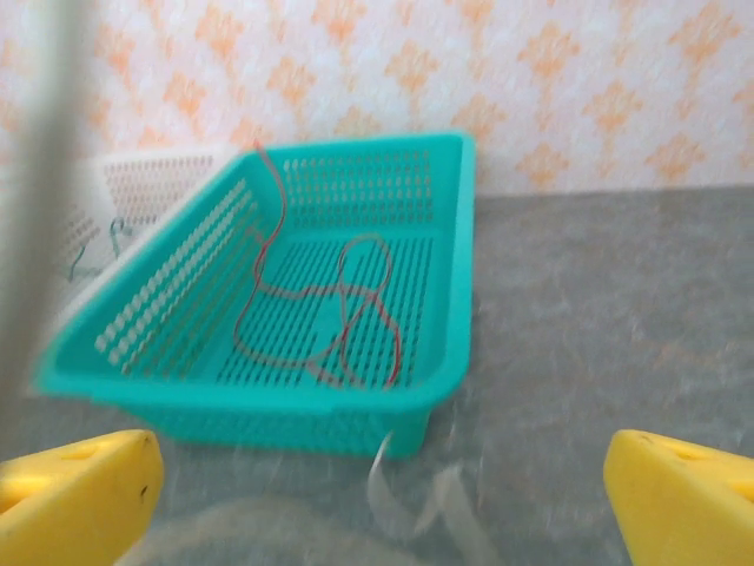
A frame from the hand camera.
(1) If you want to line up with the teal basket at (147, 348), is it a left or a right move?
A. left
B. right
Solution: A
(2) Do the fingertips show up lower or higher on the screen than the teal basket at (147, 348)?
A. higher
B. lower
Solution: B
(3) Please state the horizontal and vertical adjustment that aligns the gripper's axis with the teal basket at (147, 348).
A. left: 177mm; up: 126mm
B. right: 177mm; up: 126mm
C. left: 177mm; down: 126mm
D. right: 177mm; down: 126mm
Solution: C
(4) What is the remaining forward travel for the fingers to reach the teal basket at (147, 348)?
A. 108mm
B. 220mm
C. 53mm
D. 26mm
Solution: B
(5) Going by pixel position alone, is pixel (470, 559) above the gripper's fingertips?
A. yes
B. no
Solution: B
